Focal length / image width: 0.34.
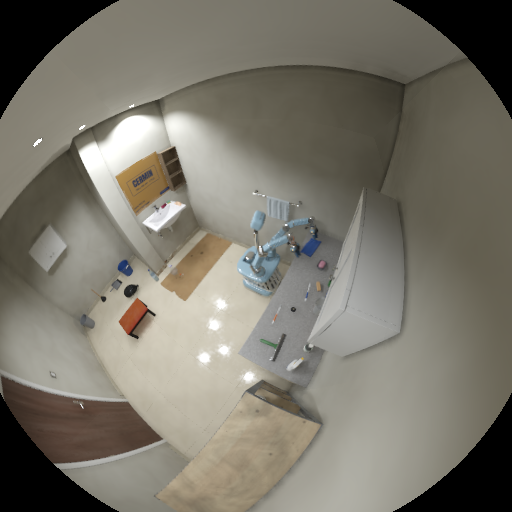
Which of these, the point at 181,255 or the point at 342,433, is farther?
the point at 181,255

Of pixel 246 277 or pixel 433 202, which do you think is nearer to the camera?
pixel 433 202

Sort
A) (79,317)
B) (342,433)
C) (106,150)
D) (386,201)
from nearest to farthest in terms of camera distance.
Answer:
1. (342,433)
2. (386,201)
3. (106,150)
4. (79,317)

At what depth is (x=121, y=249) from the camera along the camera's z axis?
9.467ft

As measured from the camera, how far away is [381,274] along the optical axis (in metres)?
0.483

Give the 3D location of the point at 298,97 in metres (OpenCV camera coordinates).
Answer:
(0.358, -1.335, 1.014)

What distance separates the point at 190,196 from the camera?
2.905m

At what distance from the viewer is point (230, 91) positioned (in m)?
1.191

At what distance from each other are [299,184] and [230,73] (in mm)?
1416

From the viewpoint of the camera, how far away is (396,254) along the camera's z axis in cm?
52.6

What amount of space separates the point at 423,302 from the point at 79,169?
3747 mm

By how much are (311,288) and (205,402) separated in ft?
6.382

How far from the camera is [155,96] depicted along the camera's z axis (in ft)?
3.996

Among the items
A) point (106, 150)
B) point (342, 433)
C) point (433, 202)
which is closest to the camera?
point (342, 433)

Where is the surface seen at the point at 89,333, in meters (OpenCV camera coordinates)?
(-3.340, 1.555, 2.114)

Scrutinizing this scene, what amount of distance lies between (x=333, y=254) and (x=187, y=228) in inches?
106.35

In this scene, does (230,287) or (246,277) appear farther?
(230,287)

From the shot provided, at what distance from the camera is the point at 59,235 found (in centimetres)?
151.6

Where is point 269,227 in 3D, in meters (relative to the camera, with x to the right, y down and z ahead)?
(0.192, -0.404, 2.456)

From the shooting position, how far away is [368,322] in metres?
0.405

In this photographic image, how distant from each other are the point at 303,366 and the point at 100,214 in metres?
3.736

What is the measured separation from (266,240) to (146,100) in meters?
2.699

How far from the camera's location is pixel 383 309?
409 millimetres
